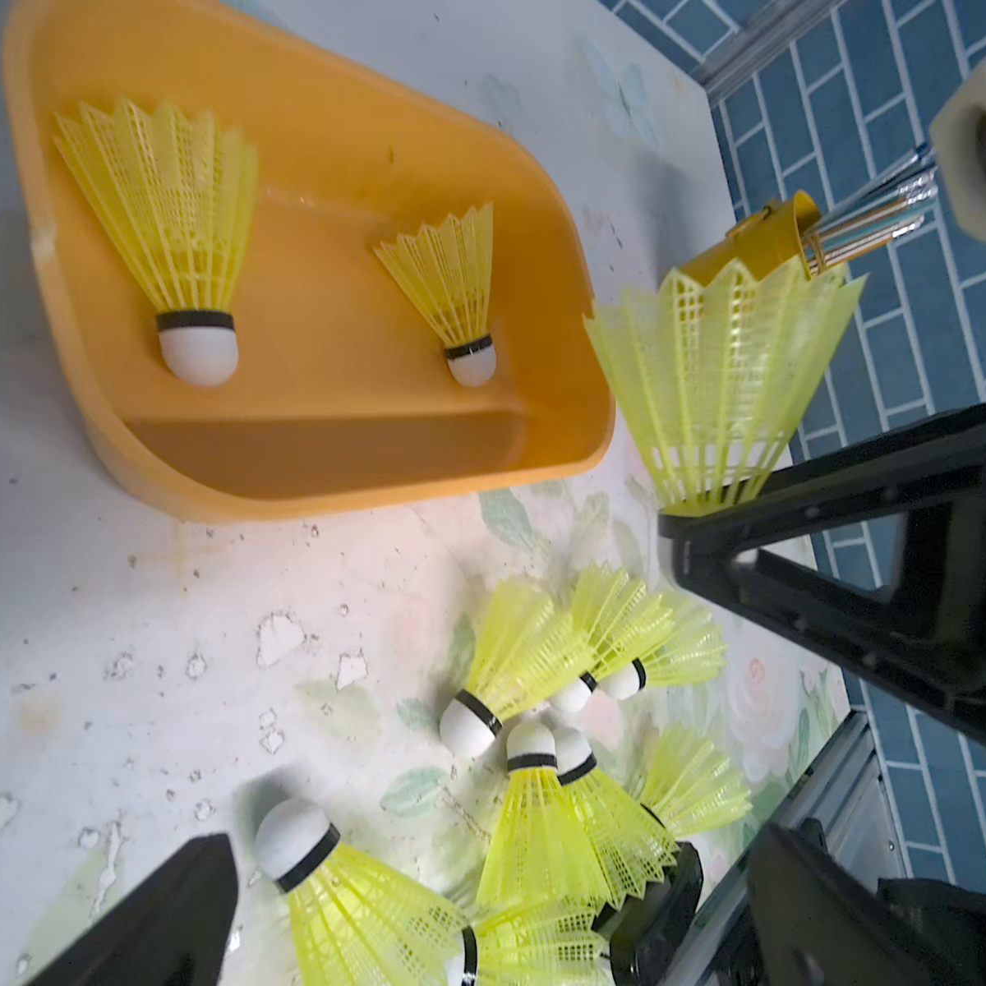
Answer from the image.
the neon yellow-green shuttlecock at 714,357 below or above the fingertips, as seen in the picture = above
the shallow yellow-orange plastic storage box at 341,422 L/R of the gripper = left
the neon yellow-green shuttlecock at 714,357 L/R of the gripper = right
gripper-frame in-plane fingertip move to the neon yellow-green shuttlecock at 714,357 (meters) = right 0.053, up 0.062
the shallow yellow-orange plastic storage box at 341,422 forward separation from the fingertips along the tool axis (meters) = 0.190
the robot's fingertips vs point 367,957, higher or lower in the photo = higher
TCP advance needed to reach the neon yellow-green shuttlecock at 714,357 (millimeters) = 70
